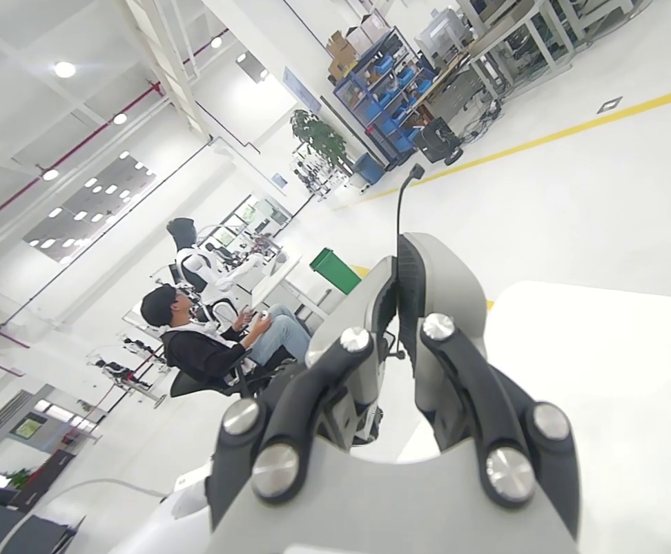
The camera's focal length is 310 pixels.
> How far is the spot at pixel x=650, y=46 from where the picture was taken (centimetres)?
163.7 cm
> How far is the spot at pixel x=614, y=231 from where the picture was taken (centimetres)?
112.0 cm
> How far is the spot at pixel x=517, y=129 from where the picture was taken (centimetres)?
248.8 cm
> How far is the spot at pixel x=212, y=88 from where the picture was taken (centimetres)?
614.8 cm
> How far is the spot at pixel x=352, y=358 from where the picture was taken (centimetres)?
8.3 cm
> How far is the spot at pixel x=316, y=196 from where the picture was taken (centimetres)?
633.9 cm
